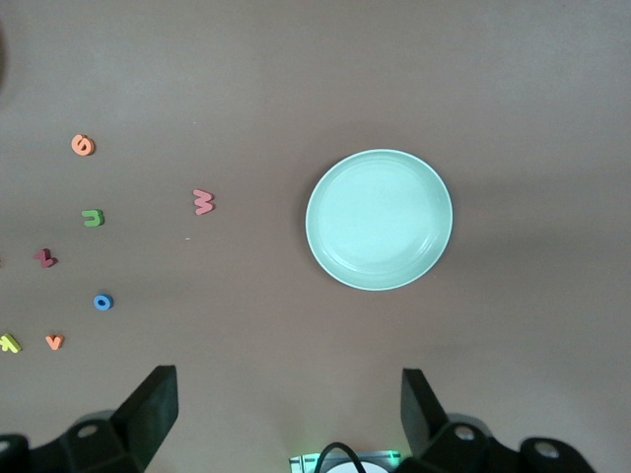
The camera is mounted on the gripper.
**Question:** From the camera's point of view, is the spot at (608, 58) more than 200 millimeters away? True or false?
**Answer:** True

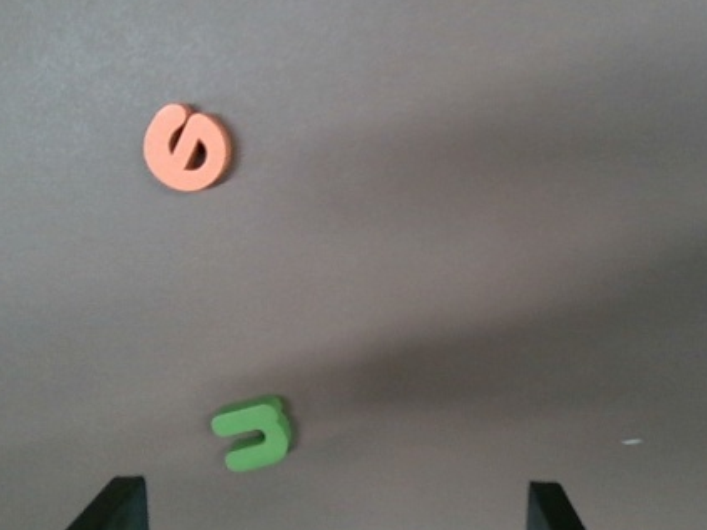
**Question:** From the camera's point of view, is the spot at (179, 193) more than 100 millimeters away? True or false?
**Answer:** True

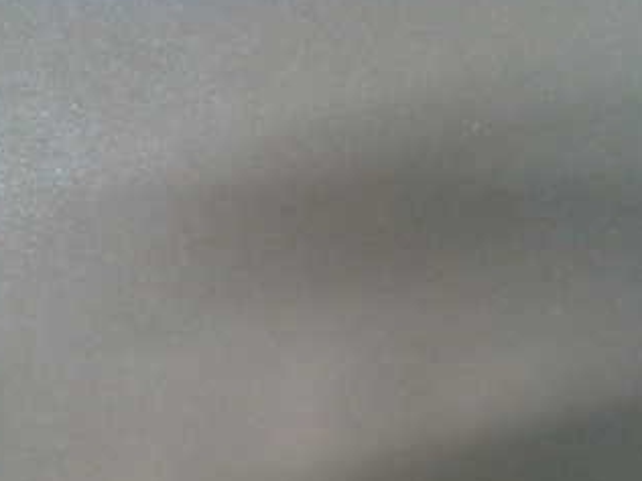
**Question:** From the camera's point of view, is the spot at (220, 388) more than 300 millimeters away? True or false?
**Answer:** False

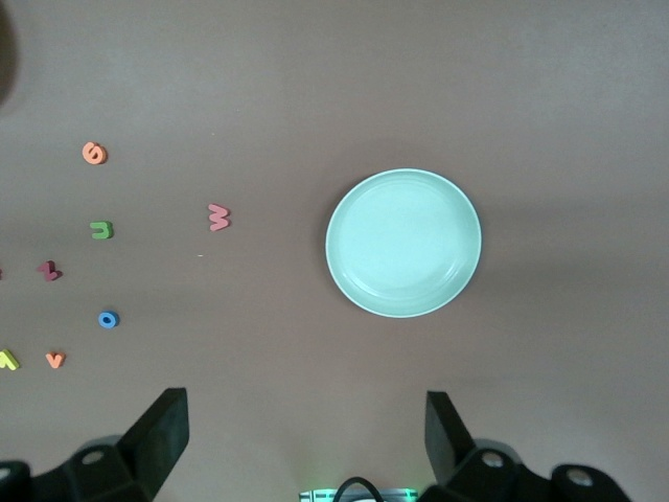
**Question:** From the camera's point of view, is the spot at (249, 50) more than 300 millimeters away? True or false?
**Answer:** True

